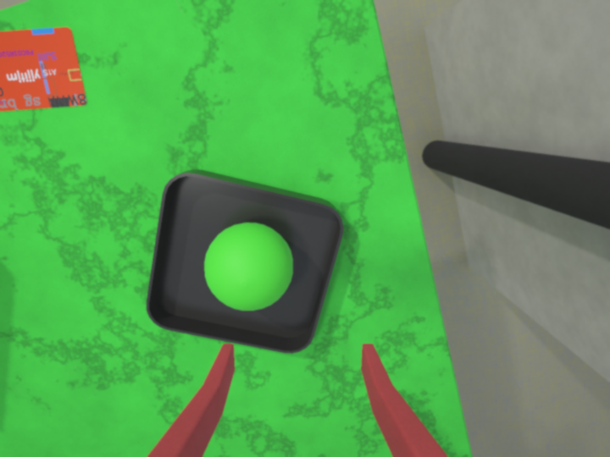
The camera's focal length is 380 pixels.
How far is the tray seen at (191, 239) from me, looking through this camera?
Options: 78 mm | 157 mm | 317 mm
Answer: 317 mm
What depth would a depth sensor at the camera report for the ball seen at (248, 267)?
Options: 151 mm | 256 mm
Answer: 256 mm
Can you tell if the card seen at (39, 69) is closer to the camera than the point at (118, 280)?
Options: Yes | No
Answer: Yes
